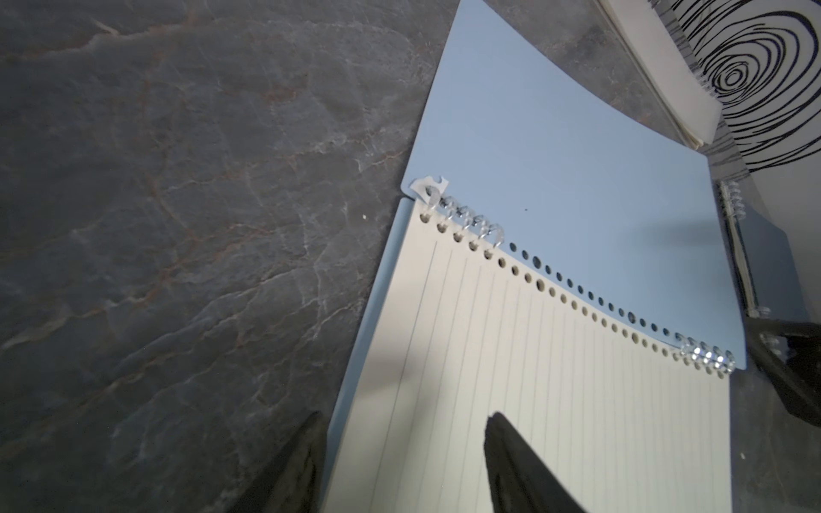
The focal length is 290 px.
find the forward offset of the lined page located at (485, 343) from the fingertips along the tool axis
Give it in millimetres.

Around 40 mm forward.

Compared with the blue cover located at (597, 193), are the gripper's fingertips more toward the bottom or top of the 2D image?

The gripper's fingertips are closer to the bottom edge than the blue cover located at (597, 193).

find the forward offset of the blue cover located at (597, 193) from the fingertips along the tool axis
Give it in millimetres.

Around 146 mm forward.

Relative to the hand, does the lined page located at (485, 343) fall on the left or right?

Right, as far as I can tell.

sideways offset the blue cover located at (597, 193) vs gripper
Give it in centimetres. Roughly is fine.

Around 14 cm to the right.

